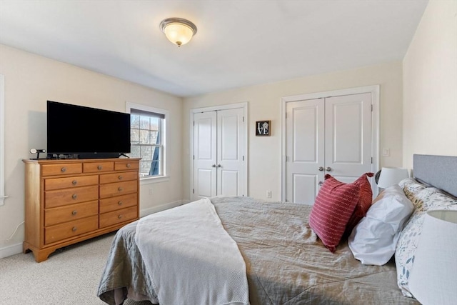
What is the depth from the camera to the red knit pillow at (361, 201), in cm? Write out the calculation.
Edges: (361, 175), (350, 232)
Physical size across the view: about 36.2 cm
Apparent size = sqrt((361 - 350)^2 + (232 - 175)^2) = 58 px
Focal length: about 220 px
Depth = focal length * physical size / apparent size = 220 * 36.2 / 58 = 137.3 cm
